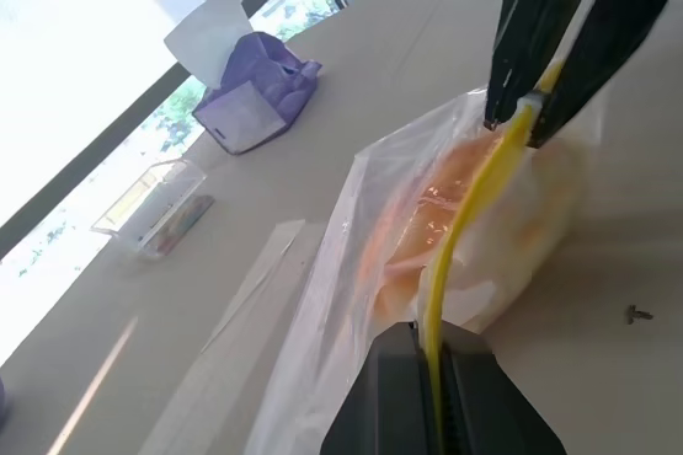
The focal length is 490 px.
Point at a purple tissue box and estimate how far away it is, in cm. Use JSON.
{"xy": [266, 89], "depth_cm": 45.9}
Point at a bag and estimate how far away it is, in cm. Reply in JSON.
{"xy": [528, 215], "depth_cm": 16.0}
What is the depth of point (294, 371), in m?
0.227
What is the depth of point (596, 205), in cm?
18.9
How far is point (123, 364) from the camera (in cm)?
35.2
